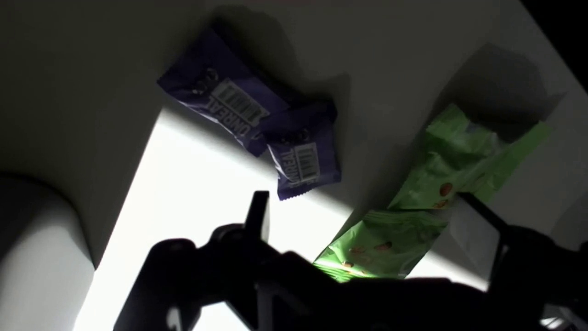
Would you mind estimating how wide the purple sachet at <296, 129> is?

3.9 cm

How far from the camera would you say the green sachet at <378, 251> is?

27.0 cm

